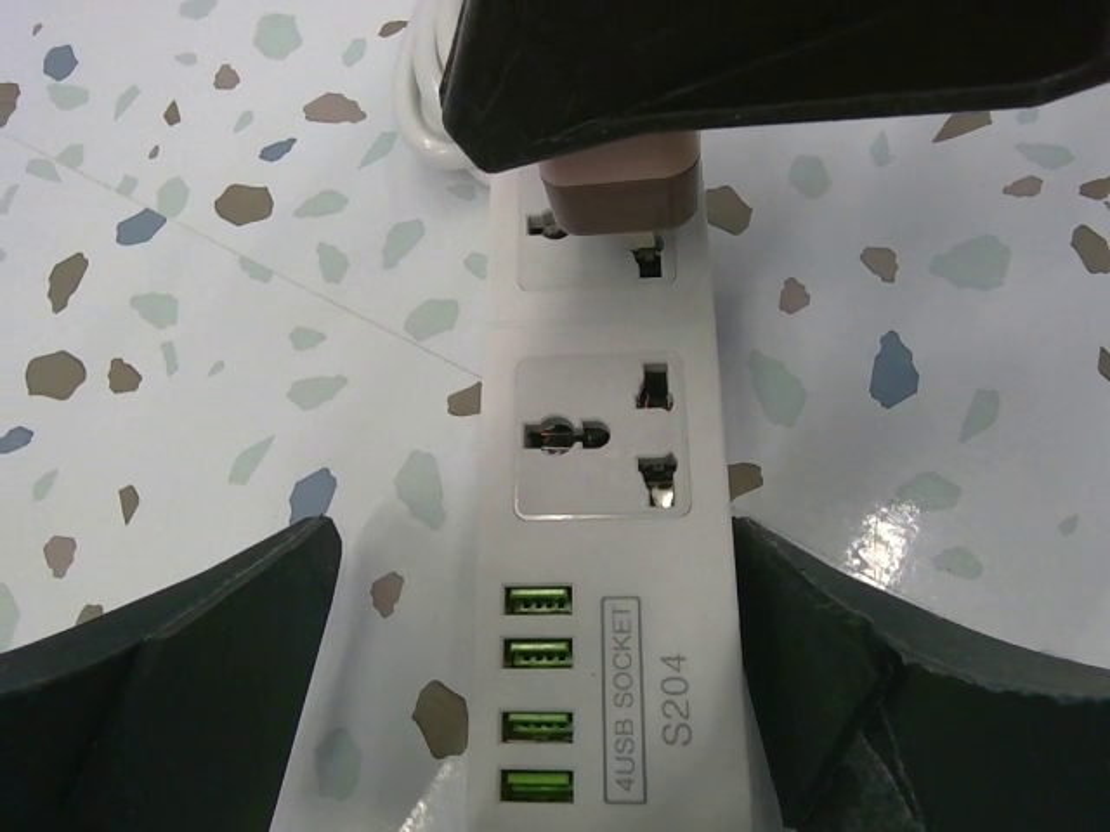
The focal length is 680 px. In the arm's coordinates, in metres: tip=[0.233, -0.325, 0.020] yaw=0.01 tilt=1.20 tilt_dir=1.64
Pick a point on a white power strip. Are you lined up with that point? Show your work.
White power strip: pixel (599, 520)
Where the gripper would land if lowered straight down: (528, 533)
Gap right in the picture ≈ 0.017 m
Gap up in the picture ≈ -0.002 m
Picture right, in the arm's axes = (cos(yaw), sin(yaw)) = (cos(0.01), sin(0.01)) = (1.000, 0.010)
Picture up, in the arm's axes = (-sin(yaw), cos(yaw)) = (-0.010, 1.000)
Move = gap right × picture right + gap up × picture up = 0.017 × (1.000, 0.010) + (-0.002) × (-0.010, 1.000) = (0.017, -0.002) m
New position = tip + move = (0.233, -0.325) + (0.017, -0.002) = (0.250, -0.327) m
Length of the move = √(0.017² + (-0.002)²) = 0.017 m
Lined up (within 0.02 m)? 0.017 < 0.02, so yes
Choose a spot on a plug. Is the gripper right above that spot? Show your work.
Plug: pixel (616, 188)
Where the gripper would land if lowered straight down: (528, 533)
Gap right in the picture ≈ 0.024 m
Gap up in the picture ≈ 0.047 m
Picture right, in the arm's axes = (cos(yaw), sin(yaw)) = (cos(0.01), sin(0.01)) = (1.000, 0.010)
Picture up, in the arm's axes = (-sin(yaw), cos(yaw)) = (-0.010, 1.000)
Move = gap right × picture right + gap up × picture up = 0.024 × (1.000, 0.010) + 0.047 × (-0.010, 1.000) = (0.024, 0.047) m
New position = tip + move = (0.233, -0.325) + (0.024, 0.047) = (0.257, -0.278) m
Length of the move = √(0.024² + 0.047²) = 0.053 m
Lined up (within 0.02 m)? 0.053 ≥ 0.02, so no
